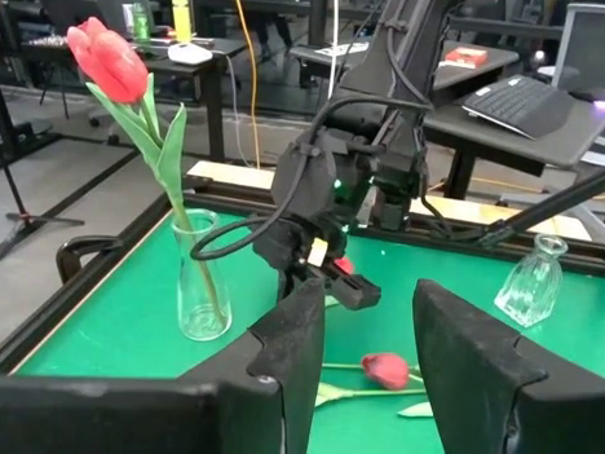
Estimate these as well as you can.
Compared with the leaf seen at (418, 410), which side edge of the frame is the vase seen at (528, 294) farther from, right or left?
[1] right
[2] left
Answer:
2
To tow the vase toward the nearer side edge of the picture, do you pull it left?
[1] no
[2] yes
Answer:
1
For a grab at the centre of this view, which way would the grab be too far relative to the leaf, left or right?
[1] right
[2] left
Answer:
2
